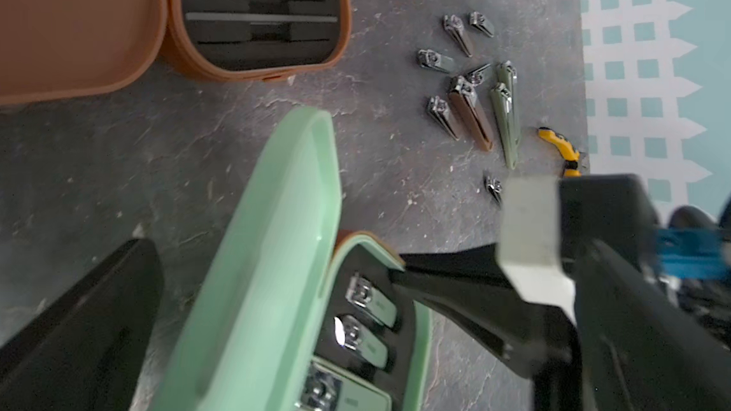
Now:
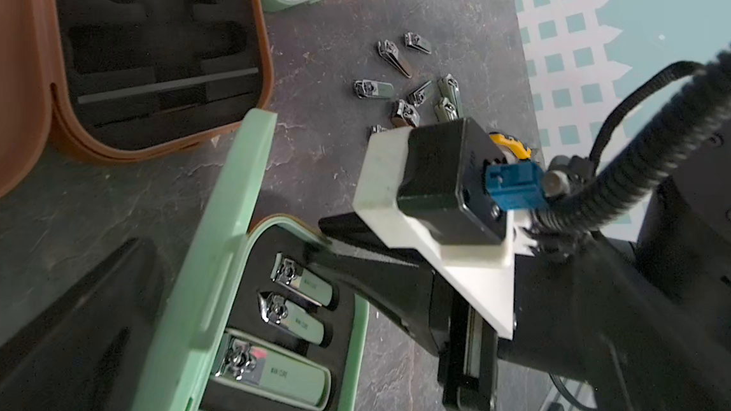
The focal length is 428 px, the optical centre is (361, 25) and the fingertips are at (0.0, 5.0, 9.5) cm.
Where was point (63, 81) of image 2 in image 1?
out of view
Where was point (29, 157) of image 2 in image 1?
[146, 58]
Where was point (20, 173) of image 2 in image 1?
[137, 70]
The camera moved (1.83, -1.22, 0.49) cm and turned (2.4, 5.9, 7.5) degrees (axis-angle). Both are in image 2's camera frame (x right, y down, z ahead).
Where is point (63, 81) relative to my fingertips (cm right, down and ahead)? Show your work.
Match in image 1: out of view, so can't triangulate
Depth by eye ≈ 15.4 cm
Right of the camera = (x - centre x) × depth / focal length = (63 - 361) × 15.4 / 428 = -10.7 cm
Down from the camera = (y - centre y) × depth / focal length = (81 - 25) × 15.4 / 428 = 2.0 cm
From the fingertips = (right, down, depth) - fingertips = (-10.7, 2.0, 15.4) - (0.0, 5.0, 9.5) = (-10.7, -3.0, 5.9) cm
Between the fingers? no
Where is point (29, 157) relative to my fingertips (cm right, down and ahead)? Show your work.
Match in image 1: (146, 58)
Lens distortion: small
Without the rotation = (146, 58) rotated by (-2.4, -5.9, -7.5) degrees = (94, 111)
Shift in x = 94 - 29 = 65 px
Pixels from centre = 94 - 361 = -267 px
Depth = (focal length × move right - pixels from centre × move ahead) / shift = (428 × 1.83 - (-267) × 0.49) / 65 = (783.24 - (-130.83)) / 65 = 914.07 / 65 = 14.1 cm
Right of the camera ≈ -11.0 cm
Down from the camera ≈ 4.1 cm
From the fingertips = (right, down, depth) - fingertips = (-11.0, 4.1, 14.1) - (0.0, 5.0, 9.5) = (-11.0, -0.9, 4.6) cm
Between the fingers? no
